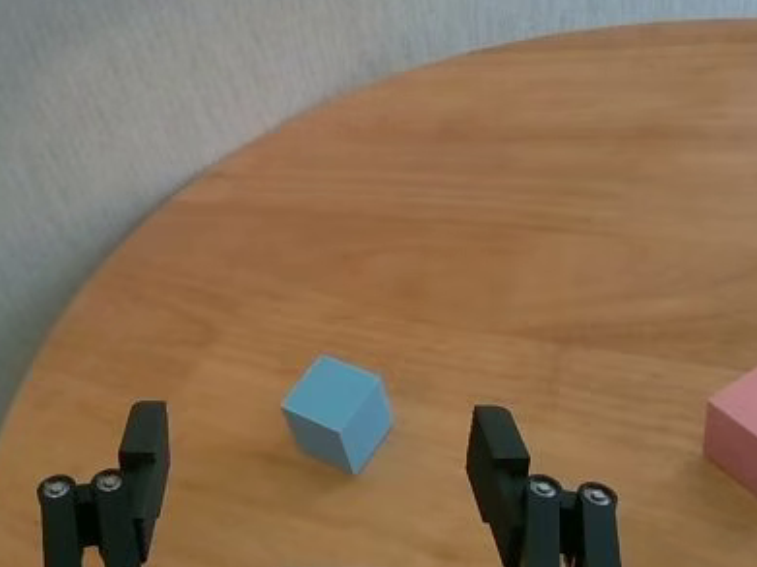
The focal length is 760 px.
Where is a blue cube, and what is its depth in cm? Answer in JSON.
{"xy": [339, 411], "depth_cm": 29.5}
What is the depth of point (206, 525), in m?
0.31
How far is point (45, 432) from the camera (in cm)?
37.6
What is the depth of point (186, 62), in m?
0.50
